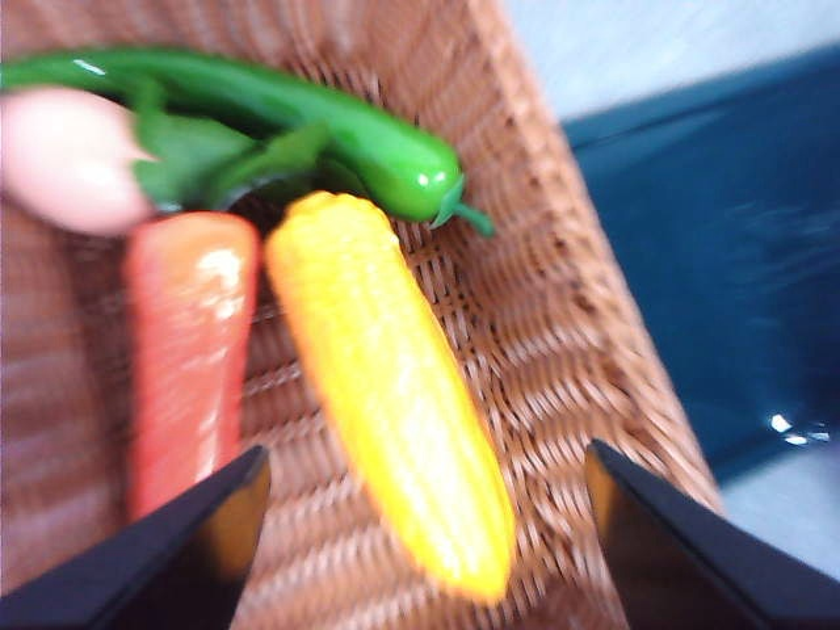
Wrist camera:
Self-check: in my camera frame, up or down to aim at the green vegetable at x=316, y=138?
up
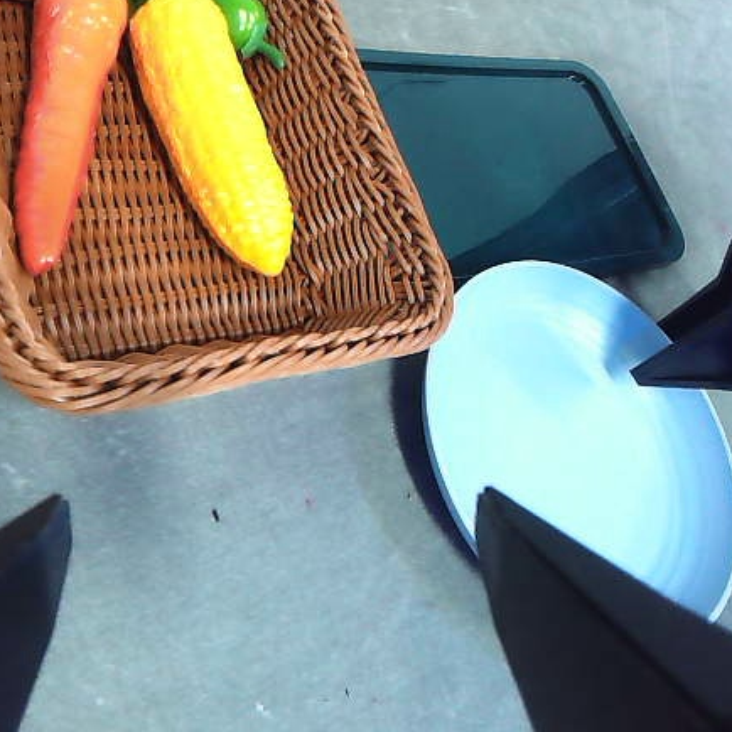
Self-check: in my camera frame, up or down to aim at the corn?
up
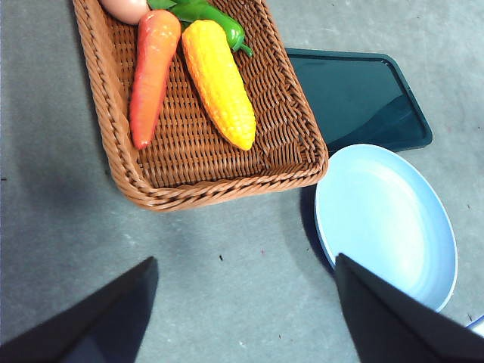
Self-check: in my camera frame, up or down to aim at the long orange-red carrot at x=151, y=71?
up
